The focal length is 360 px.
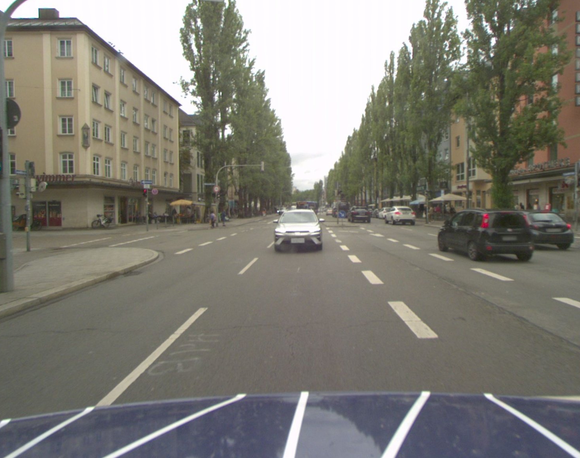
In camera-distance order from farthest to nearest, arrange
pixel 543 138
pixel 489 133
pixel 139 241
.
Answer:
pixel 489 133
pixel 543 138
pixel 139 241

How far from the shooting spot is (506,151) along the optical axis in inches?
993

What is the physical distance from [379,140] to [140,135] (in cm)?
4266

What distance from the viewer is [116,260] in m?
12.6

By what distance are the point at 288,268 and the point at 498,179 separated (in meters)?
24.1

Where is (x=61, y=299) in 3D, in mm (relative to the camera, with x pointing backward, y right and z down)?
(-7275, -4439, 1362)

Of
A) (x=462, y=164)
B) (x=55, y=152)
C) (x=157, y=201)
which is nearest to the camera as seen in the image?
(x=55, y=152)

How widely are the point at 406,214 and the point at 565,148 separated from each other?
13368 mm

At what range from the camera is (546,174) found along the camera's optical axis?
1084 inches

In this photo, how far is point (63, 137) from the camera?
1130 inches

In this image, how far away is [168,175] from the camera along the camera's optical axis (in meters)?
45.7

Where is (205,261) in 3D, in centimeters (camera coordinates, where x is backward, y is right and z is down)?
(-1222, -283, 107)

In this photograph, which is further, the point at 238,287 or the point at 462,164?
the point at 462,164

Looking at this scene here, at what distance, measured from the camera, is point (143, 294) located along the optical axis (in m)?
7.69

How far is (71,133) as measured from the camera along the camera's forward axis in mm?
33068

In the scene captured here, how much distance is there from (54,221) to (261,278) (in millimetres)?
27259

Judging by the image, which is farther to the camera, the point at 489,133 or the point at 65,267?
the point at 489,133

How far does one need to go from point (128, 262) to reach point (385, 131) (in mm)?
59701

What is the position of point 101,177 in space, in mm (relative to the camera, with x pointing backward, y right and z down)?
(-31045, -15962, -4449)

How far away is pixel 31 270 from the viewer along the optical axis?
433 inches

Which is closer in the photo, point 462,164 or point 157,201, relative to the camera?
point 157,201

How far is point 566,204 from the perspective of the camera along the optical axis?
90.2 ft

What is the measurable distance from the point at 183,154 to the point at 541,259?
5041 cm
